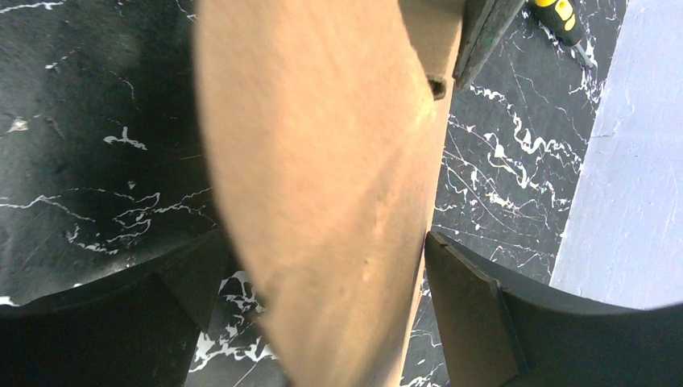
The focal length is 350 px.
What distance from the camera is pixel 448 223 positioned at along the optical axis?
1.052ft

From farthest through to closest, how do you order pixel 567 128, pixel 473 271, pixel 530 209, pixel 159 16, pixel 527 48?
pixel 567 128 → pixel 530 209 → pixel 527 48 → pixel 159 16 → pixel 473 271

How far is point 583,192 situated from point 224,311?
0.537 m

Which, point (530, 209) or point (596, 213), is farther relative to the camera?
point (596, 213)

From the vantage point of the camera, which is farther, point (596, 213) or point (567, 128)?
point (596, 213)

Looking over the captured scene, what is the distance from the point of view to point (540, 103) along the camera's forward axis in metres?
0.395

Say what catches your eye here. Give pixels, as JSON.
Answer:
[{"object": "box", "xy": [322, 177]}]

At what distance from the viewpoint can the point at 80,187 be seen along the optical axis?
14.5 centimetres

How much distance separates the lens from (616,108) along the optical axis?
50.4cm

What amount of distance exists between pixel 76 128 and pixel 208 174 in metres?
0.057

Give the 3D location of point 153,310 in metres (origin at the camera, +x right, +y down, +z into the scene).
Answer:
(-0.048, 0.029, 0.089)

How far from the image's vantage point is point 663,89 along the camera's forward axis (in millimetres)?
470

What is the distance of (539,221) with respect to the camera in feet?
1.482

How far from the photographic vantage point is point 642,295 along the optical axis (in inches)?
17.57

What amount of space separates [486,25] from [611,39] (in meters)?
0.577

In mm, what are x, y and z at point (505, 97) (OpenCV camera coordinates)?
(162, -98, 344)

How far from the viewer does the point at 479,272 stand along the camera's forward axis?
95mm

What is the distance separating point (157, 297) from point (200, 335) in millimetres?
34
